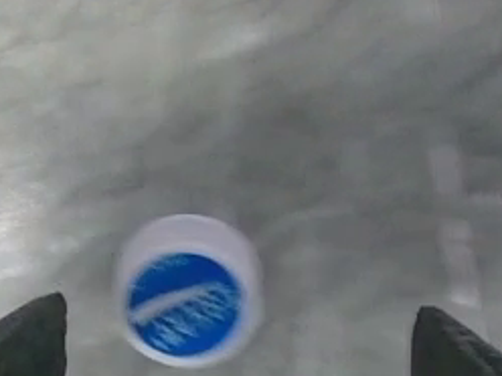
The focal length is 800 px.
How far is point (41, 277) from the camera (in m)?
0.176
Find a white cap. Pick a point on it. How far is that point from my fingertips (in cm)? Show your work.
Where the fingertips would meet: at (239, 319), depth ~ 14.9 cm
White cap: at (189, 302), depth ~ 16.4 cm
Ahead = object depth - fingertip depth = 16.4 - 14.9 = 1.5 cm
Right of the fingertips ~ -1.1 cm
Down from the fingertips ~ -0.2 cm
Total distance = sqrt(ahead**2 + right**2 + down**2) = sqrt(1.5**2 + (-1.1)**2 + (-0.2)**2) = 1.9 cm
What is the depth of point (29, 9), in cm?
15.6
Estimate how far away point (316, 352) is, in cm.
18.8
